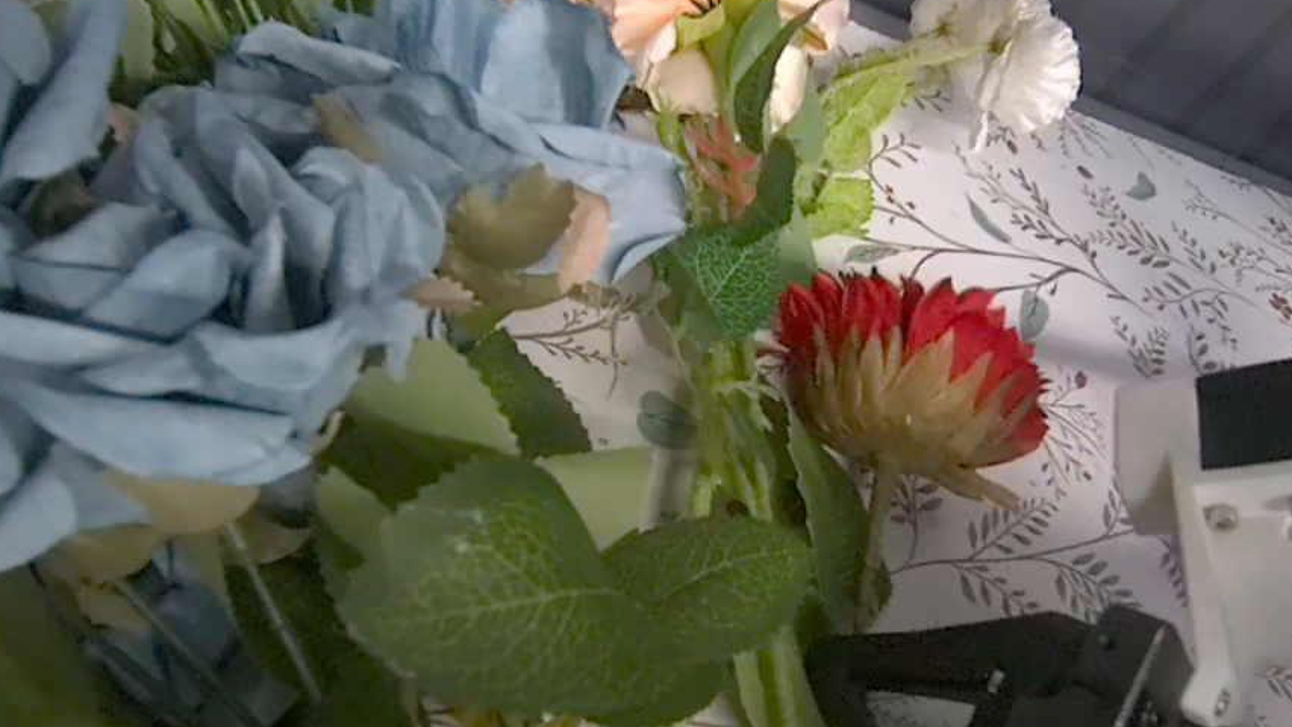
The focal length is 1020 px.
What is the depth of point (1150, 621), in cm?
20.6
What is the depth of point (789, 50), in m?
0.332
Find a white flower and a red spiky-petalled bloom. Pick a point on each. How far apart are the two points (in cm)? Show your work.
White flower: at (980, 2), depth ≈ 42.2 cm
Red spiky-petalled bloom: at (909, 368), depth ≈ 29.6 cm
Gap in the image plane ≈ 16.5 cm
Depth gap = 42.2 − 29.6 = 12.6 cm
Total distance = √(gap in the image plane² + depth gap²) = √(16.5² + 12.6²) = 20.8 cm
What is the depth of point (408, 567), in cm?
13.1
